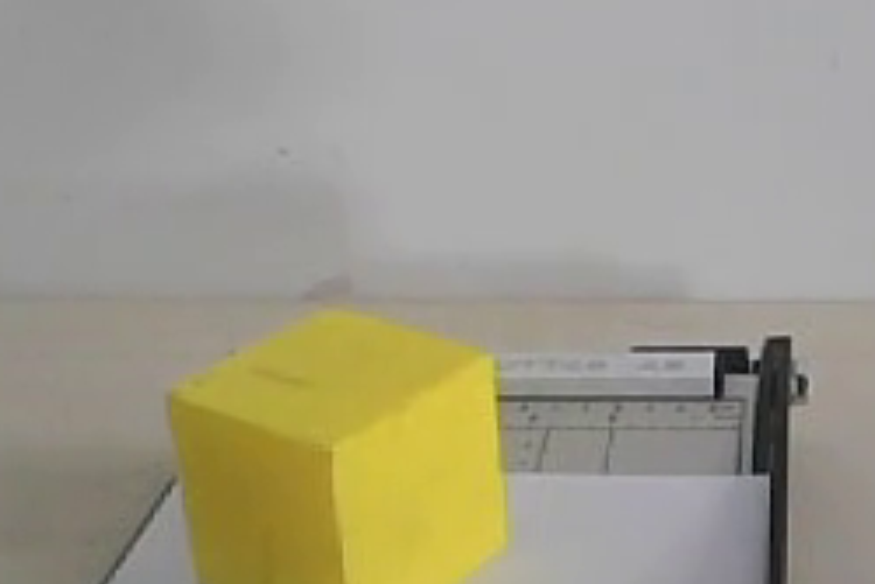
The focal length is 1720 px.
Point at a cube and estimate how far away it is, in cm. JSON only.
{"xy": [344, 438], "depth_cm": 40.7}
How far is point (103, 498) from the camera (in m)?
0.582
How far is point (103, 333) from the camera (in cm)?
70.2
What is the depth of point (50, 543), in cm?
55.8
